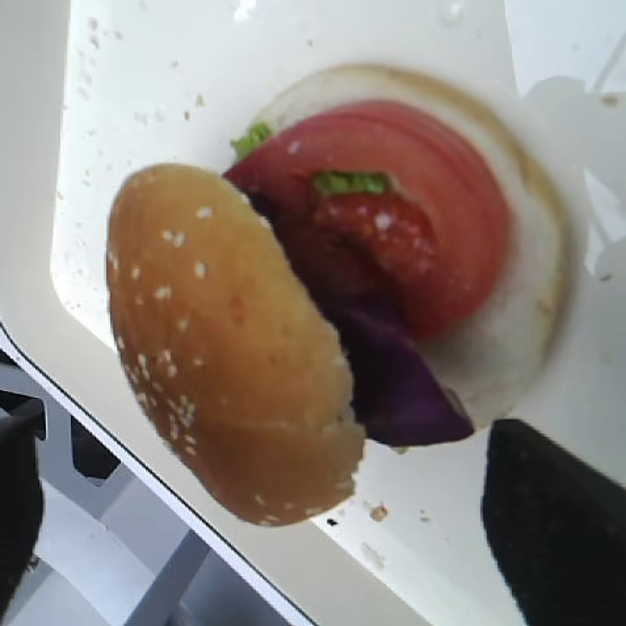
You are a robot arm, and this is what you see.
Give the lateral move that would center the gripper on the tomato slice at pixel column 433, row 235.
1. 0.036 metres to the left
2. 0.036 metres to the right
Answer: 2
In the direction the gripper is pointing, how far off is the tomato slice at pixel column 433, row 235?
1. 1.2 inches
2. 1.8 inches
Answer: 1
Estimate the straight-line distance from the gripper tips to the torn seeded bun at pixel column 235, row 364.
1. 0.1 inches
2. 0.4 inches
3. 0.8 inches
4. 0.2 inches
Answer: 3
